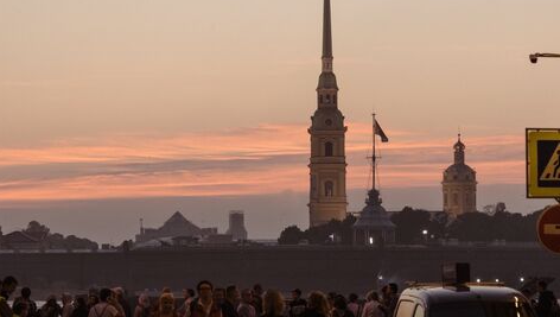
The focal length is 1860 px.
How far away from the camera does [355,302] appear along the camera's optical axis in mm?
39333

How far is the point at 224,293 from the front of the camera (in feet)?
94.6

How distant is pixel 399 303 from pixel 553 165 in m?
4.82

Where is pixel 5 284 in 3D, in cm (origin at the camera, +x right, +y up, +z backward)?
(-365, -167, -2482)

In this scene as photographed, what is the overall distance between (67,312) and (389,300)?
7.33 meters

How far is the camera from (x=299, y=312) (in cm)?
1987

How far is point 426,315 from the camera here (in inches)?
794

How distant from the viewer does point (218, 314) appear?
22.1 metres

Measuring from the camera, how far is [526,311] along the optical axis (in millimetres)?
20197

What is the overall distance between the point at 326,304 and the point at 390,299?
708 inches

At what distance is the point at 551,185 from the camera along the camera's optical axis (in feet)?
84.7

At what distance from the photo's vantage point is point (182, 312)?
78.4 ft

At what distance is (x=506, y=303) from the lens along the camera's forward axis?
20277 mm

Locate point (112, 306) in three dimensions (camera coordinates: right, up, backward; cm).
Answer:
(-269, -237, -2989)

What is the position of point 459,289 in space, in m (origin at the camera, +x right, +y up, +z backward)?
(1.99, -1.45, -20.64)
